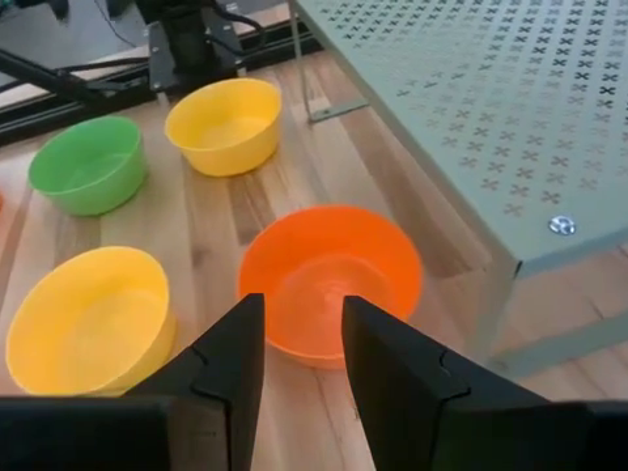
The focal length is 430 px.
the depth at the yellow mini bowl at x=223, y=122? Report lengths in centimetres.
=> 47.6 centimeters
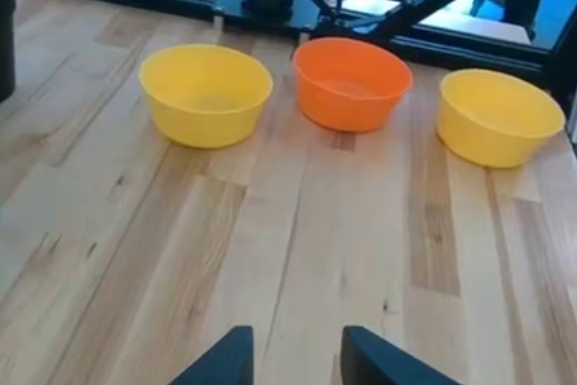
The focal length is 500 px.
the depth at the yellow mini bowl at x=206, y=82? Report lengths in centimetres.
=> 49.2 centimeters
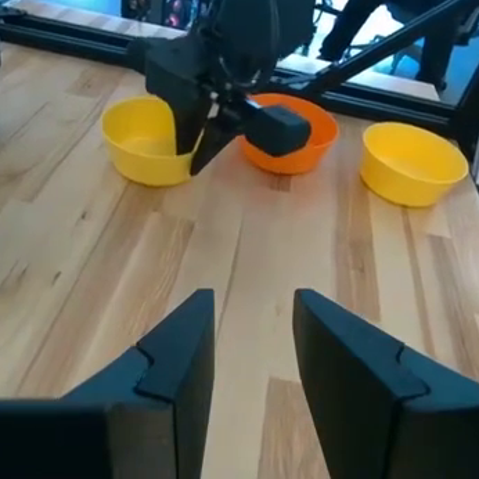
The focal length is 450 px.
the depth at the orange bowl at x=321, y=140? Report lengths in centimetres.
=> 54.0 centimeters
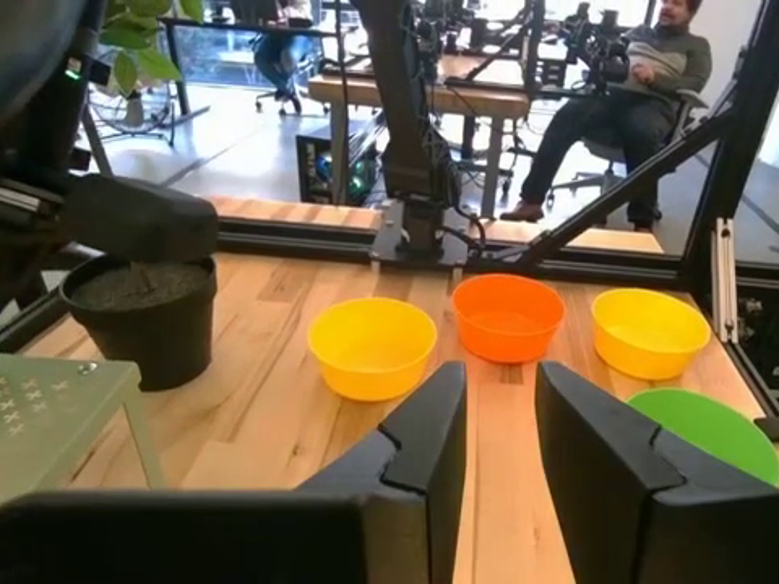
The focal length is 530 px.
the depth at the yellow mini bowl at x=375, y=333? Report lengths in centimetres.
=> 54.0 centimeters
